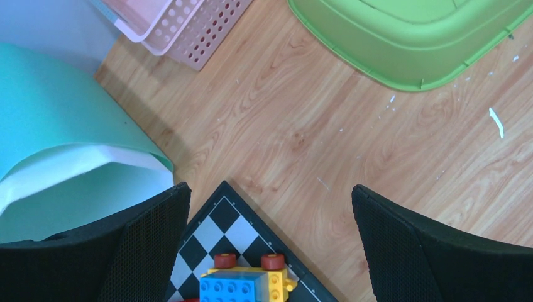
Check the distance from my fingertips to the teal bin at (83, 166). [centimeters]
Estimated at 22.6 cm.
